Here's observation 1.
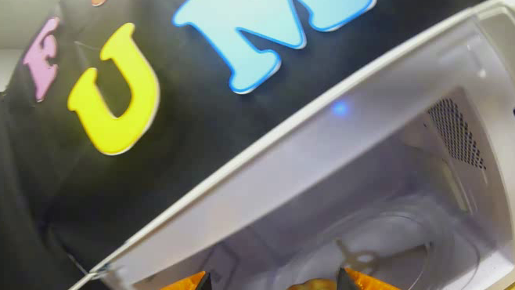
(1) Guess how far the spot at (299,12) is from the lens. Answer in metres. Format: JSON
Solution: {"estimate_m": 0.417}
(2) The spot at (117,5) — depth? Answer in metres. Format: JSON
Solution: {"estimate_m": 0.538}
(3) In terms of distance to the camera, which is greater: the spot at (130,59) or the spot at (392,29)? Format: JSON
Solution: {"estimate": "spot at (130,59)"}
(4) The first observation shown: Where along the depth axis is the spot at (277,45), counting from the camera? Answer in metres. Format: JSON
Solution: {"estimate_m": 0.445}
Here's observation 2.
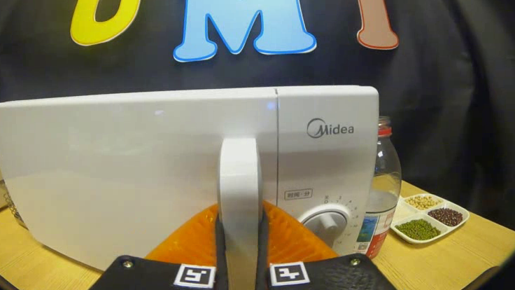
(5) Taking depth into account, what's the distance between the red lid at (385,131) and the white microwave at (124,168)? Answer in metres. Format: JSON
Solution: {"estimate_m": 0.217}
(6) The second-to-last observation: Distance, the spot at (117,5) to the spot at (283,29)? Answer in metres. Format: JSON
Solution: {"estimate_m": 0.502}
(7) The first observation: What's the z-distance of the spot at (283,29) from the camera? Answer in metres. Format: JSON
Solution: {"estimate_m": 0.432}
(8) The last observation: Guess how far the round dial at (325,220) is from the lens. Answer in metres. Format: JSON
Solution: {"estimate_m": 0.145}
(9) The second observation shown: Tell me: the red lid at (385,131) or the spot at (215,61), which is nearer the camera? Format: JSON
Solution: {"estimate": "red lid at (385,131)"}
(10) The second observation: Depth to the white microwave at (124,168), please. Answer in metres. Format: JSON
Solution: {"estimate_m": 0.134}
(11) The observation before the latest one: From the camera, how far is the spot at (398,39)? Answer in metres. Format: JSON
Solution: {"estimate_m": 0.388}
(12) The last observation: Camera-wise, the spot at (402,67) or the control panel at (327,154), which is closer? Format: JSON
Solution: {"estimate": "control panel at (327,154)"}
